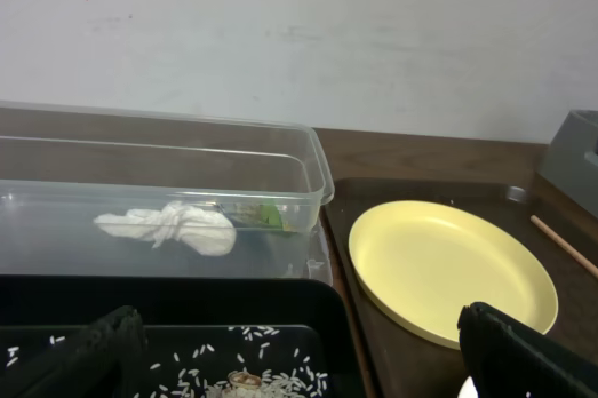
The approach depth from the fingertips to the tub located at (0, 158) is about two hundred forty-seven millimetres.
